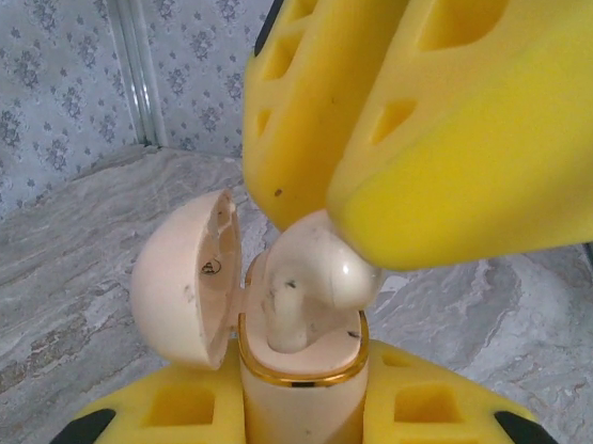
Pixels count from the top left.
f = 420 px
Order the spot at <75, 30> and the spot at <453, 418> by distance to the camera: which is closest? That's the spot at <453, 418>.
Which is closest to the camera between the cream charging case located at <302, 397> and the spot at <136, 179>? The cream charging case located at <302, 397>, it seems.
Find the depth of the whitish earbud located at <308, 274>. 5.7 cm or so.
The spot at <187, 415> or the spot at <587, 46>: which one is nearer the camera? The spot at <587, 46>, I think.
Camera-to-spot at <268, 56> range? It's roughly 8.1 cm from the lens.
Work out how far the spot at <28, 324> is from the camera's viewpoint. Roughly 39.5 cm from the viewpoint.
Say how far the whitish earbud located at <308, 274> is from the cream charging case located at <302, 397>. Roughly 2.0 cm in a straight line.
